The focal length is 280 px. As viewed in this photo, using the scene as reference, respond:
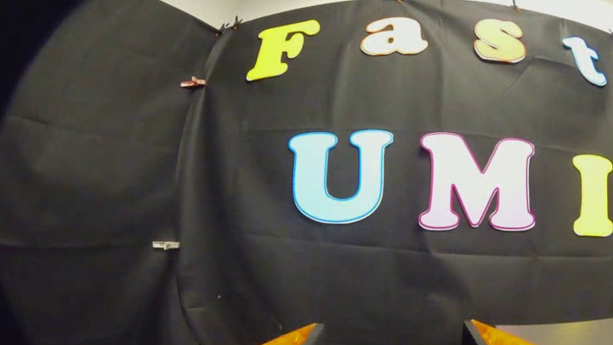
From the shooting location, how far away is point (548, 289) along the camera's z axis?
516mm

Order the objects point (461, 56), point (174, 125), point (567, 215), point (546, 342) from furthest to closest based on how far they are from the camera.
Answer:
point (174, 125)
point (461, 56)
point (567, 215)
point (546, 342)

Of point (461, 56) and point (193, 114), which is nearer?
point (461, 56)

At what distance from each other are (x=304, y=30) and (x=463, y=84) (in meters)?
0.702

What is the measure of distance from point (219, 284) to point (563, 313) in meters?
1.209

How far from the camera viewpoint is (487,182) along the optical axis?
2.222 ft

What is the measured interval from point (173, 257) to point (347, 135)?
83.7 centimetres

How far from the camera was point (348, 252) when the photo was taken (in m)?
0.783

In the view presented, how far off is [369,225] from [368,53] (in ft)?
2.269

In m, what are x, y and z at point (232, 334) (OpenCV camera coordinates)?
(-0.347, 0.682, 0.902)

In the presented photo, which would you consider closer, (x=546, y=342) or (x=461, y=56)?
(x=546, y=342)

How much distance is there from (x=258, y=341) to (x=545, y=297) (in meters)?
1.005

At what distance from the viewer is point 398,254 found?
72.7cm

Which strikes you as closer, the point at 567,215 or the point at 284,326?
the point at 567,215

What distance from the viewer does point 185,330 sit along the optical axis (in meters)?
0.919

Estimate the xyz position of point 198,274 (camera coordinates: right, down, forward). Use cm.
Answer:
(-44.9, 41.5, 96.8)

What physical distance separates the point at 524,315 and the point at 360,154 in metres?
0.773

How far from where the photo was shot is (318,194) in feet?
2.821

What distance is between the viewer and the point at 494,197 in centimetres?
66.4

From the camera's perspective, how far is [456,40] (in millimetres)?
803

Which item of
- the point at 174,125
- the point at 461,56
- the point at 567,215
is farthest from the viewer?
the point at 174,125

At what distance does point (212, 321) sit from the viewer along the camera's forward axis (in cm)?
92.9

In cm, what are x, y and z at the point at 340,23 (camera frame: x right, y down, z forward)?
(7.8, -70.7, 99.9)
